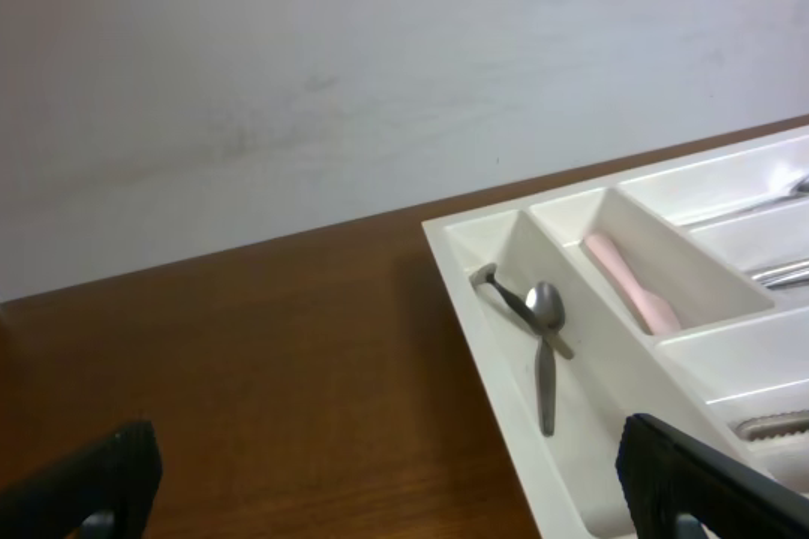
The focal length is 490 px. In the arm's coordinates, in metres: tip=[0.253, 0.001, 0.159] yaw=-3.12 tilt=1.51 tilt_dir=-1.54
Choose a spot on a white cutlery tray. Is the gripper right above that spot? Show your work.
White cutlery tray: at (766, 357)
Spot straight below the gripper: below the picture
Error right in the picture ≈ 0.185 m
Error up in the picture ≈ 0.145 m
Picture right, in the arm's axes = (cos(yaw), sin(yaw)) = (cos(-3.12), sin(-3.12)) = (-1.000, -0.022)
Picture up, in the arm's axes = (-sin(yaw), cos(yaw)) = (0.022, -1.000)
Move = error right × picture right + error up × picture up = 0.185 × (-1.000, -0.022) + 0.145 × (0.022, -1.000) = (-0.182, -0.149) m
New position = tip + move = (0.253, 0.001) + (-0.182, -0.149) = (0.071, -0.148) m
Distance to move = √((-0.182)² + (-0.149)²) = 0.235 m
Lined up (within 0.02 m)? 0.235 ≥ 0.02, so no
